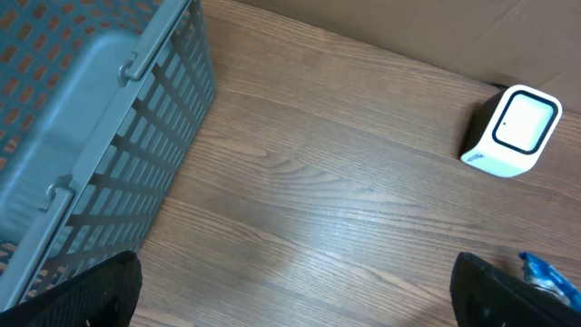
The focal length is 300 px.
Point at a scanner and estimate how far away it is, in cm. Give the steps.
Location: (510, 133)
Opposite edges: (488, 173), (531, 87)
Apparent size = √((531 - 488)² + (173 - 87)²) = 96 px
True size ≈ 14.0 cm
Depth = focal length · true size / apparent size = 300 · 14.0 / 96 = 43.8 cm
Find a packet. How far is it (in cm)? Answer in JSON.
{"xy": [549, 274], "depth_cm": 40.9}
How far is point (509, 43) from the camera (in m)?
0.439
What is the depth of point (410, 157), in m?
0.499
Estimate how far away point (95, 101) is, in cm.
48.5
